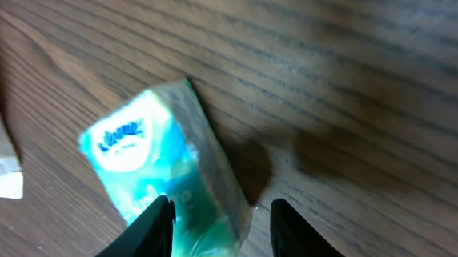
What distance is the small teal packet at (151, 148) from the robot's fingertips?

Something like 4 cm.

